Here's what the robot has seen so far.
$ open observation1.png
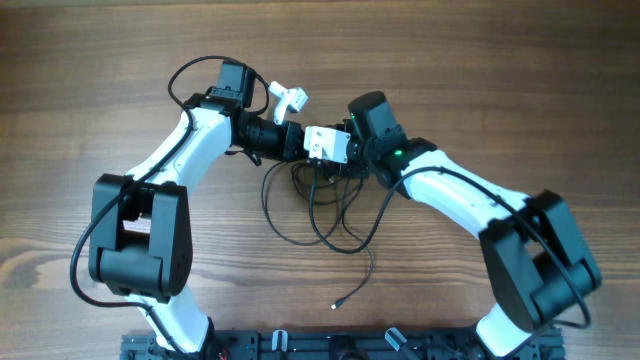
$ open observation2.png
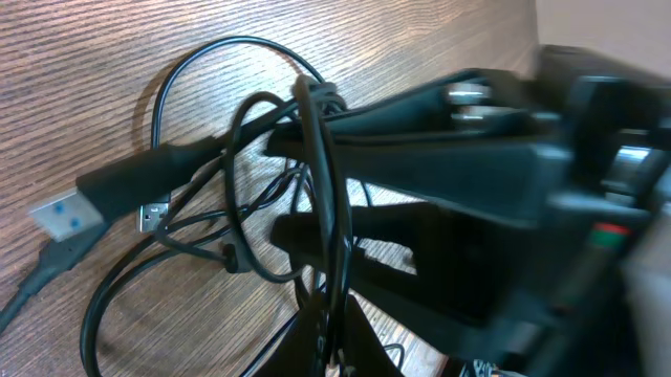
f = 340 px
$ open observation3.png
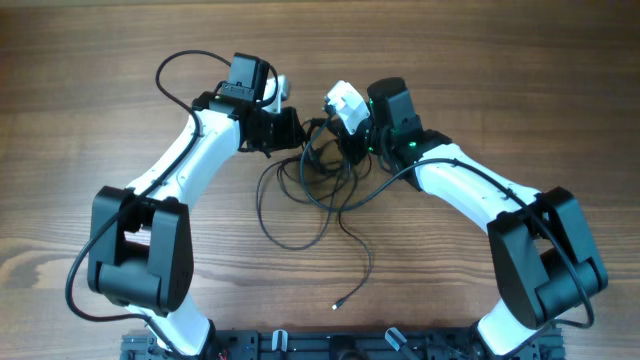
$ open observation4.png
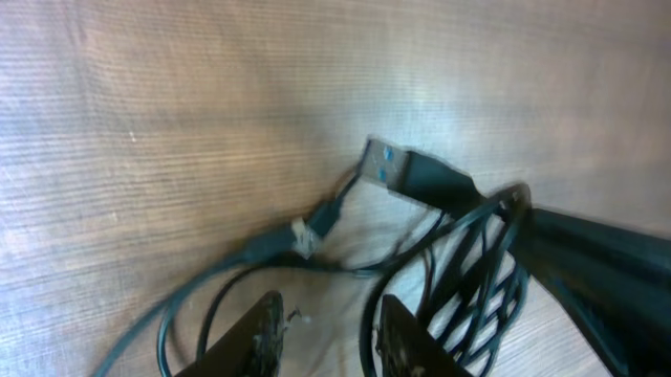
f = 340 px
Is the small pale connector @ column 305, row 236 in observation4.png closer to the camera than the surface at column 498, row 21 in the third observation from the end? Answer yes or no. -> Yes
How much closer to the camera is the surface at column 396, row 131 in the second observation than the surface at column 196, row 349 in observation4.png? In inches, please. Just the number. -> 1.7
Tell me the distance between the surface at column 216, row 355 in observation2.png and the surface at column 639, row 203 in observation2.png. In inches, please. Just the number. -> 7.4
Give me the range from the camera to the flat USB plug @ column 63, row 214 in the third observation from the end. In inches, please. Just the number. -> 4.9
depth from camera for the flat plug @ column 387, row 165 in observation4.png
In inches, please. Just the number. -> 3.9
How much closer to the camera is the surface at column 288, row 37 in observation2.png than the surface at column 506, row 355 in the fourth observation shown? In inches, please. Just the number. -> 3.4
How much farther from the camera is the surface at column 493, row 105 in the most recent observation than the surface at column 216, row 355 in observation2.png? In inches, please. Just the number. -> 1.9
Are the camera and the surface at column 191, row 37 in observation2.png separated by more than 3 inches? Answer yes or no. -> Yes
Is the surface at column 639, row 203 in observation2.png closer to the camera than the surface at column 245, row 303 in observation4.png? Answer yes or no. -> Yes
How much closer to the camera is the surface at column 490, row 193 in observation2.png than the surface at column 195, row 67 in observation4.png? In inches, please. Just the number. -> 2.3
